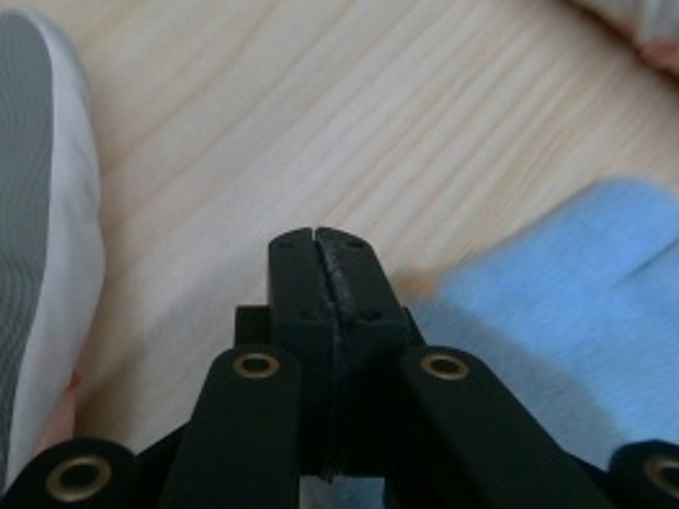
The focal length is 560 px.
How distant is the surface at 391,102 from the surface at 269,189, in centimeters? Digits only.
4.1
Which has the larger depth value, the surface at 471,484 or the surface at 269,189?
surface at 269,189
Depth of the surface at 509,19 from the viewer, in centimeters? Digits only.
16.4
